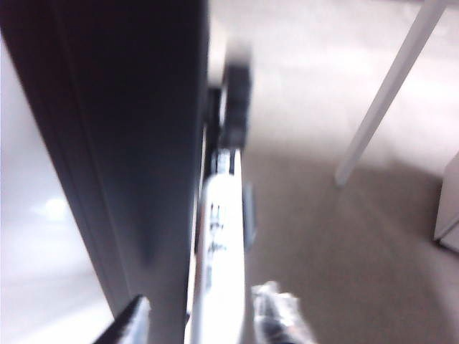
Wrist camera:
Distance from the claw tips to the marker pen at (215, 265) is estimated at 0.4 inches.
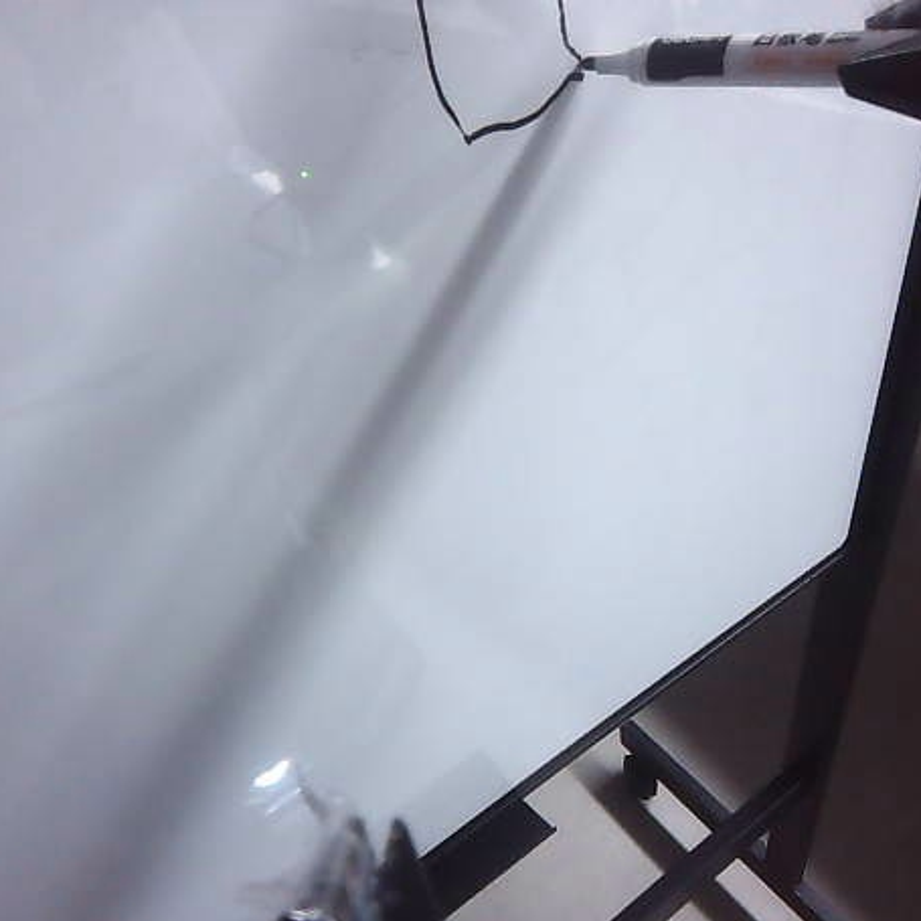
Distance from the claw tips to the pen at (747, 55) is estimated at 10.3 inches.
